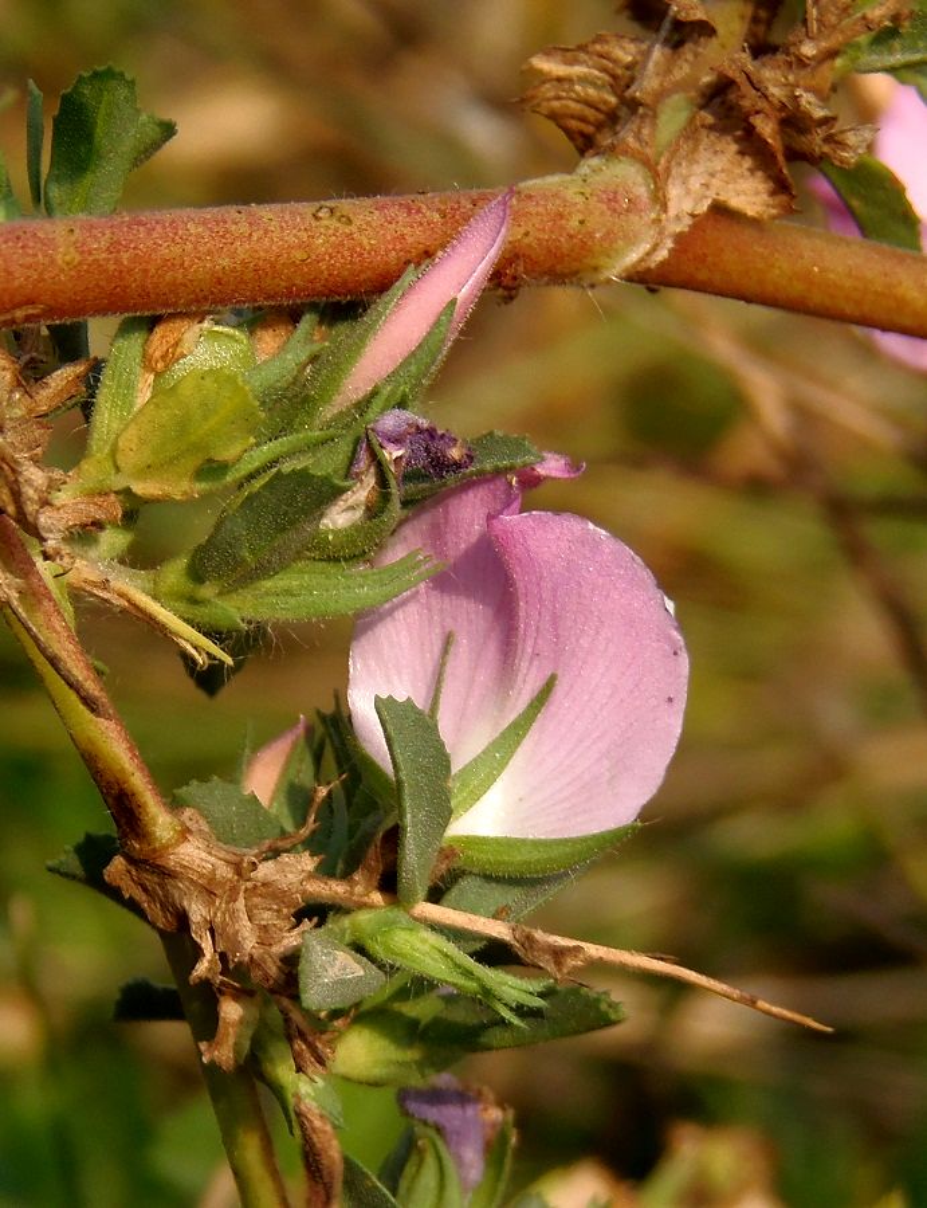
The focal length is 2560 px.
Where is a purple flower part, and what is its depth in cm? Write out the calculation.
Location: (517, 648)
Endpoints: (420, 509), (637, 812)
Size in pixels = √((637 - 420)² + (812 - 509)²) = 373 px
Actual size ≈ 1.5 cm
Distance = focal length · actual size / size in pixels = 2560 · 1.5 / 373 = 10.3 cm
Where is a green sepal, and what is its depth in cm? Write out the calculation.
Location: (458, 1030)
Endpoints: (334, 1054), (619, 1003)
Size in pixels = √((619 - 334)² + (1054 - 1003)²) = 290 px
Actual size ≈ 1.2 cm
Distance = focal length · actual size / size in pixels = 2560 · 1.2 / 290 = 10.6 cm
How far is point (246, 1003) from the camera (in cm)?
10.1
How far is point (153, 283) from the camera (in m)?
0.099
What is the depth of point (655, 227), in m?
0.110
